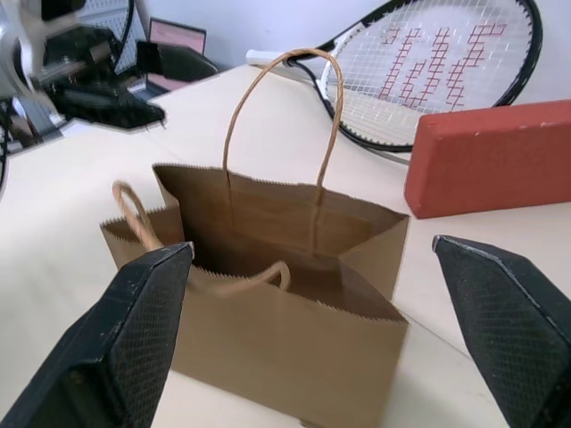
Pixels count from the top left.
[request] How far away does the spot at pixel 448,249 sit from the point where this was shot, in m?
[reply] approx. 0.096 m
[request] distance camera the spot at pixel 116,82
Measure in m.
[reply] approx. 0.264 m
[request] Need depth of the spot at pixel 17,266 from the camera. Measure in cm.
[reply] approx. 39.7 cm
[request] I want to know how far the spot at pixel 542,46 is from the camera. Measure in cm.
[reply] approx. 41.7 cm
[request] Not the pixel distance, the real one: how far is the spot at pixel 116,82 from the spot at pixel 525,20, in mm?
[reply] approx. 486 mm
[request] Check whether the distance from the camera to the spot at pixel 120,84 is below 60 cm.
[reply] yes
